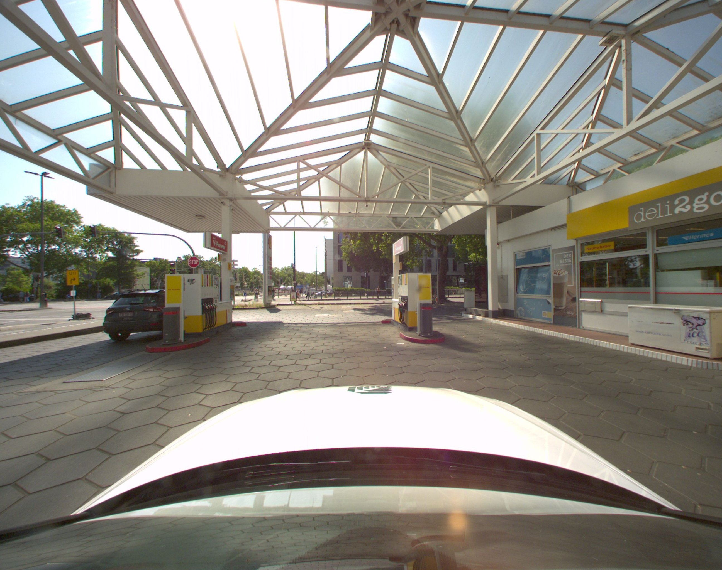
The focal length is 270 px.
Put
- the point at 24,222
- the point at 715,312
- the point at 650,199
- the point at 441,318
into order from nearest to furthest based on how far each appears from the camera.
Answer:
the point at 715,312, the point at 650,199, the point at 441,318, the point at 24,222

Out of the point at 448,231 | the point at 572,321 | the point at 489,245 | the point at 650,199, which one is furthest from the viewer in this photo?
the point at 448,231

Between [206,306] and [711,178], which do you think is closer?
[711,178]

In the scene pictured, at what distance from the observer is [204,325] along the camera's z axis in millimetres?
8010

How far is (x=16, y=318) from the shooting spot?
18229mm

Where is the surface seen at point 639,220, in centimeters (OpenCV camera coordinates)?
(662, -152, 653)

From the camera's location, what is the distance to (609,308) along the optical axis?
766 cm

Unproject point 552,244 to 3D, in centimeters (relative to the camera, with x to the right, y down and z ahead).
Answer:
(659, -136, 954)

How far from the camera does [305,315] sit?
15.2 metres

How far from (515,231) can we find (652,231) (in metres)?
4.14

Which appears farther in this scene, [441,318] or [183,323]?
[441,318]

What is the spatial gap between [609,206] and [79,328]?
1964 centimetres

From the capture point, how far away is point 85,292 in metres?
55.4

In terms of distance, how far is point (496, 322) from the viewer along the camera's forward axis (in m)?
10.9

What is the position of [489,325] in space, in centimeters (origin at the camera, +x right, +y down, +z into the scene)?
(471, 157, 1031)

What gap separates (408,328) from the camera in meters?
8.57

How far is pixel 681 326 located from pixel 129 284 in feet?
261

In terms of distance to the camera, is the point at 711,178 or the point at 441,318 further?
the point at 441,318

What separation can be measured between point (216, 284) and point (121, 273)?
216 feet

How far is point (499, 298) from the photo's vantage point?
12652 millimetres

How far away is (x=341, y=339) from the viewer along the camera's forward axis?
25.8 feet

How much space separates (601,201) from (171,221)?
17439mm

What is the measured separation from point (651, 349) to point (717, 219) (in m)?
3.66
